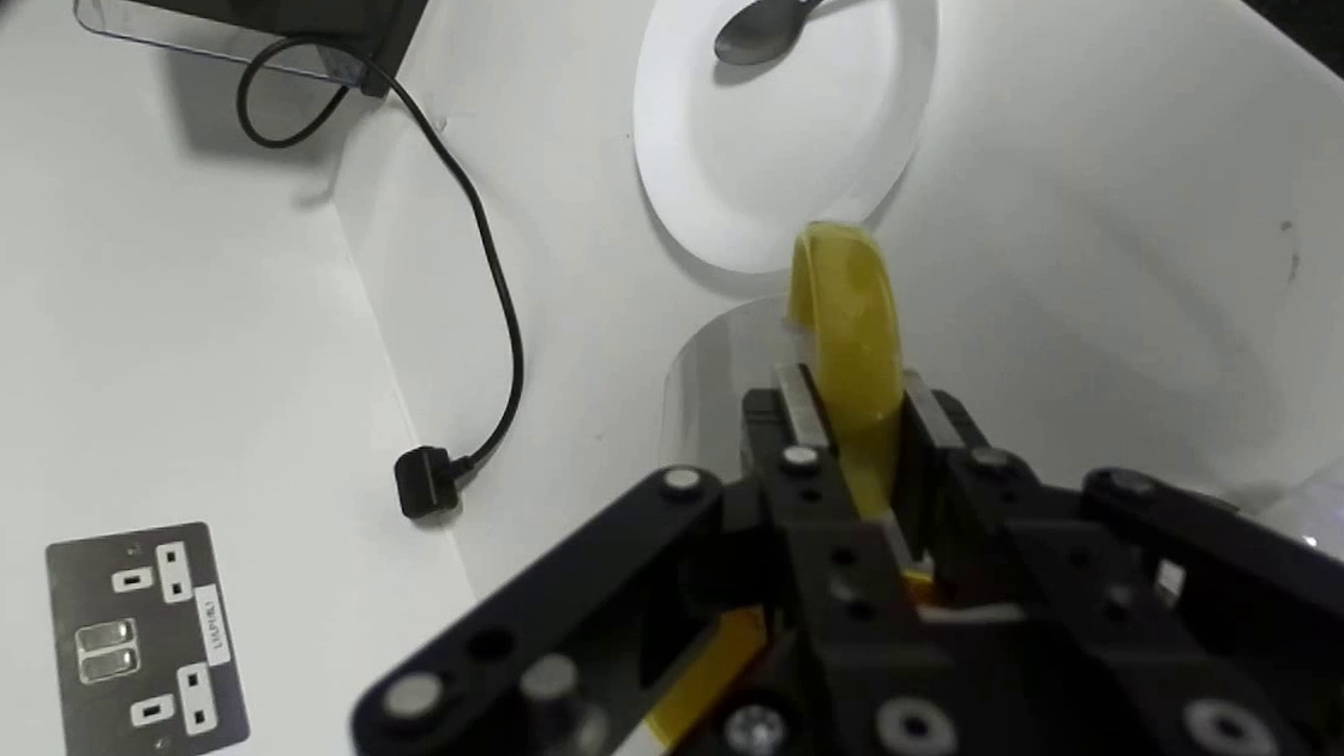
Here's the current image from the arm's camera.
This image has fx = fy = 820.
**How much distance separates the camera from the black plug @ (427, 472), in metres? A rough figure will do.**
Close to 0.59 metres.

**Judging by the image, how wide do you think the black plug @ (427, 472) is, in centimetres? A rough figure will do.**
It's about 5 centimetres across.

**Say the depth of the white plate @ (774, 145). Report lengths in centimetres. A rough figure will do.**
Roughly 41 centimetres from the viewpoint.

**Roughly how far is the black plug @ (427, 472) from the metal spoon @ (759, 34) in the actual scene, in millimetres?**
Around 385 millimetres, point to point.

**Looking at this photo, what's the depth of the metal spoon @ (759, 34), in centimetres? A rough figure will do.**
Its depth is about 40 centimetres.

